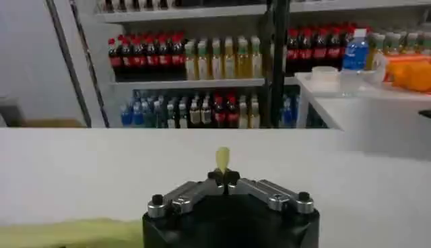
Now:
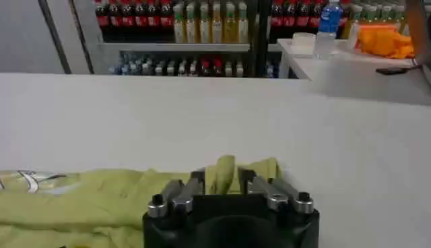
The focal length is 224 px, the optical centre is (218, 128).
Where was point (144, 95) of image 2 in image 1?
[147, 156]
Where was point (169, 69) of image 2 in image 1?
[181, 106]
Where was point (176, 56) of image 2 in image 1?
[189, 91]
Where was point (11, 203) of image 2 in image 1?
out of view
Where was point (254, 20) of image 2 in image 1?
[268, 54]
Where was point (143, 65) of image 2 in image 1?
[155, 103]
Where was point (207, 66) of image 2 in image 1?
[220, 101]
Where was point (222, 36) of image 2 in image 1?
[235, 71]
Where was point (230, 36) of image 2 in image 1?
[243, 70]
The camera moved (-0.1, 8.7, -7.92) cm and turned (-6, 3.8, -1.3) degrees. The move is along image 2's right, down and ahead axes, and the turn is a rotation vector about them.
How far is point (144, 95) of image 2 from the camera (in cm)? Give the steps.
Match in image 1: (147, 156)
Lens distortion: small
Without the rotation = (147, 156) rotated by (6, -3.8, 1.3) degrees = (130, 131)
Disparity in y = 131 − 95 = 36 px
Pixels from centre = 131 − 128 = 3 px
Depth = (focal length × move down − pixels from centre × move ahead) ÷ disparity = (224 × 8.7 − 3 × (-7.92)) ÷ 36 = (1948.8 − (-23.76)) ÷ 36 = 1972.56 ÷ 36 = 54.8 cm
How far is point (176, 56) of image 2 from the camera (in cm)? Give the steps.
Match in image 1: (189, 91)
Lens distortion: small
Without the rotation = (189, 91) rotated by (6, -3.8, 1.3) degrees = (174, 65)
Disparity in y = 65 − 56 = 9 px, too small to triangulate
Depth by eye ≈ 151.5 cm
